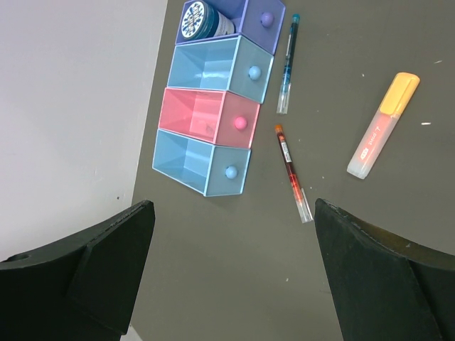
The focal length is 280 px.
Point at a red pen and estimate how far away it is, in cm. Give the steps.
Position in the image: (299, 195)
Endpoints: (277, 125), (308, 222)
Span in pixels = sqrt((308 - 277)^2 + (222 - 125)^2) = 102 px
Real span: about 14.2 cm
Distance = focal length * real span / span in pixels = 280 * 14.2 / 102 = 39.0 cm
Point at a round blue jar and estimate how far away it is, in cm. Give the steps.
Position in the image: (202, 21)
Endpoints: (182, 22), (224, 15)
Span in pixels = sqrt((224 - 182)^2 + (22 - 15)^2) = 43 px
Real span: about 7.2 cm
Distance = focal length * real span / span in pixels = 280 * 7.2 / 43 = 46.9 cm
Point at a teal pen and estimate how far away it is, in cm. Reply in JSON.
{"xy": [285, 91], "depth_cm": 39.5}
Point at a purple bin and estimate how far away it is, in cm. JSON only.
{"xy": [257, 19], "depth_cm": 38.0}
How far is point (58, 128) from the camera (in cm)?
56.4
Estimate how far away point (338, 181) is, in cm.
33.7
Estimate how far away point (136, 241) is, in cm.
12.4
